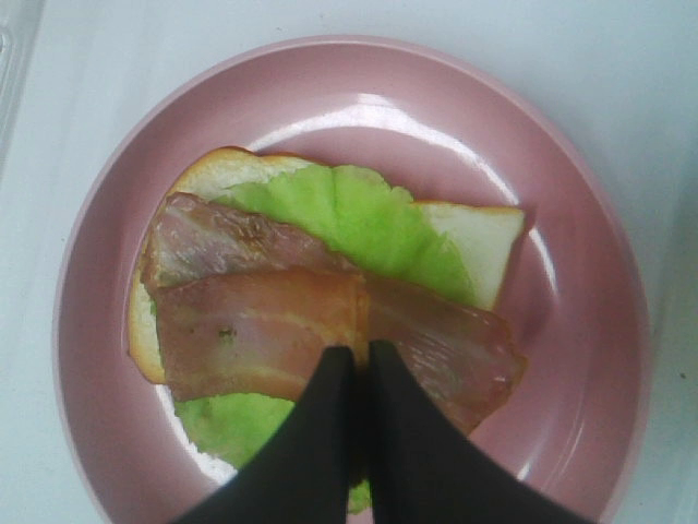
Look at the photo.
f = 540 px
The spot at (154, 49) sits 24.0 centimeters from the camera.
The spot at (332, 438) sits 8.1 centimeters from the camera.
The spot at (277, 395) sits 17.8 centimeters from the camera.
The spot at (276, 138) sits 20.5 centimeters from the camera.
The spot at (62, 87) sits 25.0 centimeters from the camera.
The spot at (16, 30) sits 25.8 centimeters from the camera.
